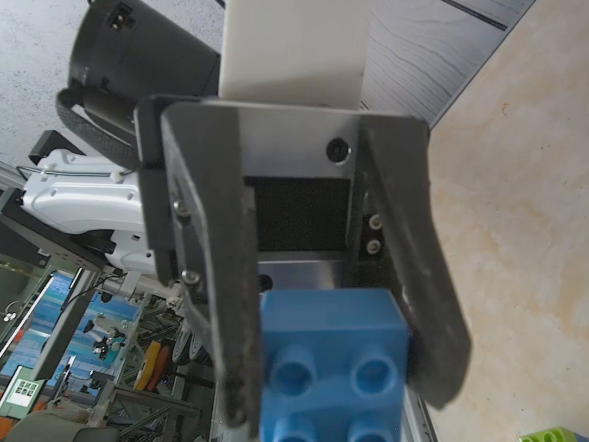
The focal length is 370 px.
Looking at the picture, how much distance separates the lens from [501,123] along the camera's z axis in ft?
1.47

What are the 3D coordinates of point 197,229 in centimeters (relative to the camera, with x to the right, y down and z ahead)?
(-2.2, 0.2, 8.9)

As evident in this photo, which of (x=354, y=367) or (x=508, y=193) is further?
(x=508, y=193)

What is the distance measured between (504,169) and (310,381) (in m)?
0.43

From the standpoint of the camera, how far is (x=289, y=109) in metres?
0.11

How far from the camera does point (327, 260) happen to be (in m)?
0.13

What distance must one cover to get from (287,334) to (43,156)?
0.34 meters

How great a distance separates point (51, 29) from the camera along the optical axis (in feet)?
1.89

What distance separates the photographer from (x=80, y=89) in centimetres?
17.6

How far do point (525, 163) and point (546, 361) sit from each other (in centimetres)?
20.7

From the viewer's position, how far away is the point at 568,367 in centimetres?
26.1

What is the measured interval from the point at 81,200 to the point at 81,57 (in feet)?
0.63

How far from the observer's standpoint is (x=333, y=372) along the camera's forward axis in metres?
0.07

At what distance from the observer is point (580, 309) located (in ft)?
0.89

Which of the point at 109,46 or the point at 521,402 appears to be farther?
the point at 521,402

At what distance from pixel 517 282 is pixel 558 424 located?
0.406 ft

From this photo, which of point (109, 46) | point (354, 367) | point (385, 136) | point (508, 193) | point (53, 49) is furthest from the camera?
point (53, 49)

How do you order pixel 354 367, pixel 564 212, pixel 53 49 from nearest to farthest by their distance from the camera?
pixel 354 367 → pixel 564 212 → pixel 53 49

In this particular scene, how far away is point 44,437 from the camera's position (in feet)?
5.87

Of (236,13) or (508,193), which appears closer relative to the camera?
(236,13)

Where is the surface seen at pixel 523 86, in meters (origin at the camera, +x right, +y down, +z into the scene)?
(0.288, -0.155, 0.441)

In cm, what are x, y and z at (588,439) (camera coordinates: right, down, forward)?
(21.2, 14.6, 22.9)

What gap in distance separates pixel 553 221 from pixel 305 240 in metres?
0.32
